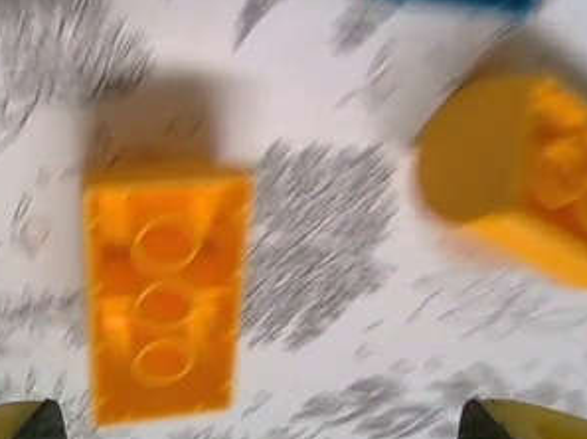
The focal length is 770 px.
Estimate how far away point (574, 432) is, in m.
0.078
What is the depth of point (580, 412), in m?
0.253
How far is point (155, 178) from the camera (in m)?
0.143
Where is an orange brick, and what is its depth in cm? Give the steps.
Pixel: (167, 295)
Edge pixels: (89, 295), (240, 295)
Apparent size = 240 − 89 = 151 px
Physical size ≈ 3.1 cm
Distance from the camera = focal length × physical size ÷ apparent size = 770 × 3.1 ÷ 151 = 15.8 cm
